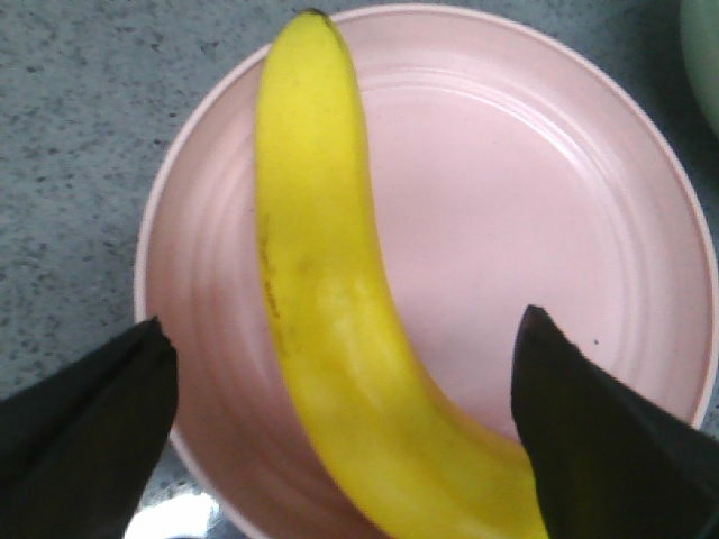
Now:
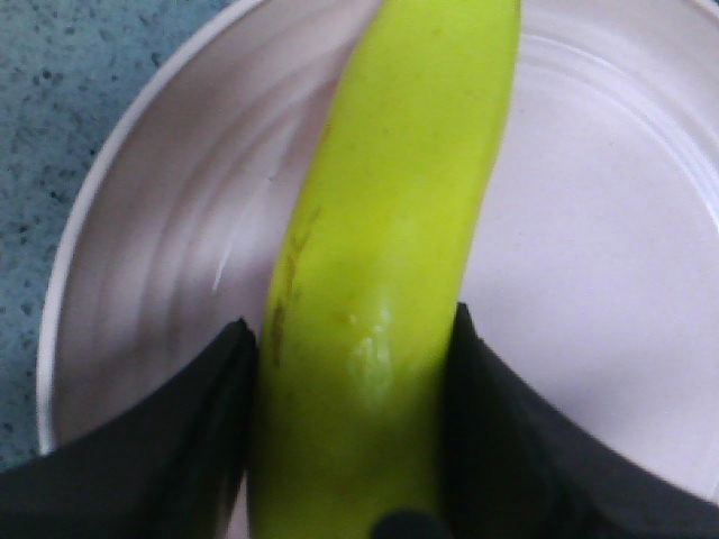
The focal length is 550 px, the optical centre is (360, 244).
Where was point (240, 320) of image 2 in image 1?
moved
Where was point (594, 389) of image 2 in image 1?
hidden
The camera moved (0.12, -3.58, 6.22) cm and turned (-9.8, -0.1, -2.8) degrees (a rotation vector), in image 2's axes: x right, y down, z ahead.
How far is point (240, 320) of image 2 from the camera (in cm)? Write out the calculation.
In image 1: it moved, so can't triangulate
Estimated depth ~ 11.9 cm
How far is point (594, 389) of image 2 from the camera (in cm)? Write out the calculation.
In image 1: hidden, so can't triangulate
Estimated depth ~ 14.2 cm
